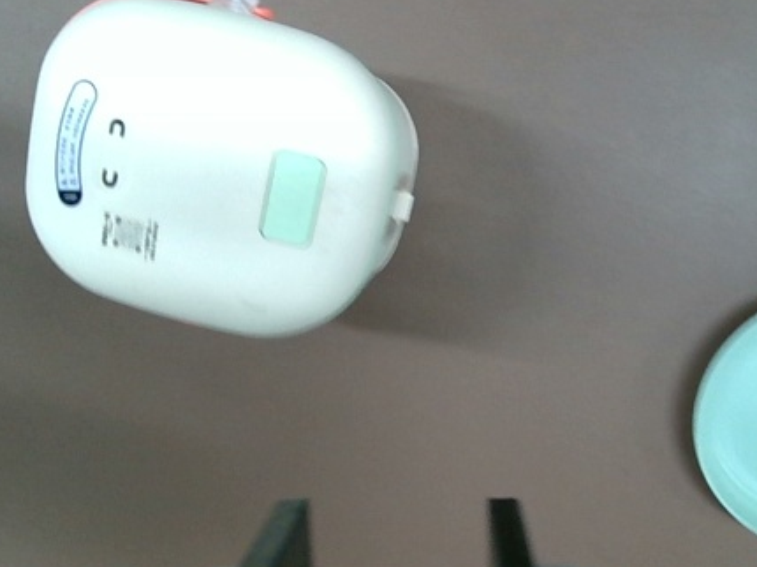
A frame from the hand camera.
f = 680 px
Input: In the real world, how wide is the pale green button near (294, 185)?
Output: Around 0.026 m
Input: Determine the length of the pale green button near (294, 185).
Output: Around 0.044 m
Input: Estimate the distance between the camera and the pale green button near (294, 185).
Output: Around 0.332 m
